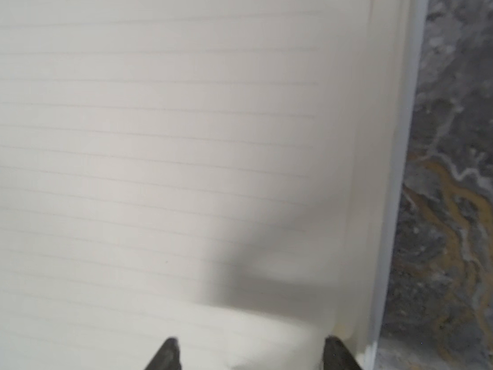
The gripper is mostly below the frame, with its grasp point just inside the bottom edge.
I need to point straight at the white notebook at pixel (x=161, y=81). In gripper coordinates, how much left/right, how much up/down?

left 2.9 cm; up 7.3 cm

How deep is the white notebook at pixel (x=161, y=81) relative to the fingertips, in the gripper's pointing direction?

3.3 cm

